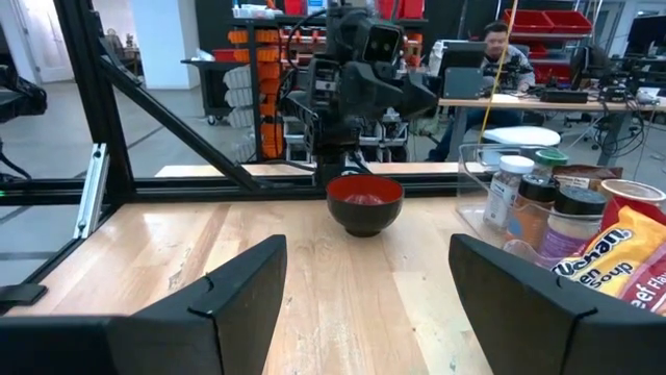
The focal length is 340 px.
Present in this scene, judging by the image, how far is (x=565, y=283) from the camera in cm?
7.0

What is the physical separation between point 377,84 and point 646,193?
1.076 feet

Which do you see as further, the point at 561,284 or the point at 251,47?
the point at 251,47

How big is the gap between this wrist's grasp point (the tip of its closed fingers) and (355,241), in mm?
384

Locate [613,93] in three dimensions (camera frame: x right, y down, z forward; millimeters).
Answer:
(1846, -636, 2203)

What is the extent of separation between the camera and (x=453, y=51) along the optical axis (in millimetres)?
2074

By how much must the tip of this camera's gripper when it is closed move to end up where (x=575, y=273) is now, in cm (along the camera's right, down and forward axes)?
(15.9, 4.1, 12.5)

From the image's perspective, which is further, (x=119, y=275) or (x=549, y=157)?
(x=549, y=157)

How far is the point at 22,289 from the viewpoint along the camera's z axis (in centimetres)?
37.0

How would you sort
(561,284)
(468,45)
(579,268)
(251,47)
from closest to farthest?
(561,284) → (579,268) → (468,45) → (251,47)

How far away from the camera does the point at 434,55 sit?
223.9 cm

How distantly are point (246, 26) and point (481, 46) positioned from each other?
1.591 metres

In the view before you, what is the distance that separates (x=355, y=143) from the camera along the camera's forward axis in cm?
57.4

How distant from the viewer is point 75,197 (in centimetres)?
56.6

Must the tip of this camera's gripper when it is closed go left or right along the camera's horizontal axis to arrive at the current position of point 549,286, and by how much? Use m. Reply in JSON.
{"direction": "right", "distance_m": 0.034}

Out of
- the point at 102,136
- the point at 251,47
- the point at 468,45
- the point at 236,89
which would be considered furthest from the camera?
the point at 236,89

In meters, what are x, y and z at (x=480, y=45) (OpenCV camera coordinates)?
(0.894, -0.886, 2.056)

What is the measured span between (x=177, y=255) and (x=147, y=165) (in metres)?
2.801

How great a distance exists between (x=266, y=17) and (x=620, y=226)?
247.5 cm

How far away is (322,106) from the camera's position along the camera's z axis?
412mm

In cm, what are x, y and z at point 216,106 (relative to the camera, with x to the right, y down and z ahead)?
(-127.8, -88.9, 361.6)

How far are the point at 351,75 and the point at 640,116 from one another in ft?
8.099

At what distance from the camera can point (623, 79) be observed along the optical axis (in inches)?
91.42

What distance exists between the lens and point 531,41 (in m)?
4.063

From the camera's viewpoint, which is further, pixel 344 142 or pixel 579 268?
pixel 344 142

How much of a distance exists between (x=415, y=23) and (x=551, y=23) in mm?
3062

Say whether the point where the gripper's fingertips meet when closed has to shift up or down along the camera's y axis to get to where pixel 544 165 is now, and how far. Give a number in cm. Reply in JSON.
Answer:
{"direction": "up", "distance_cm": 5.2}
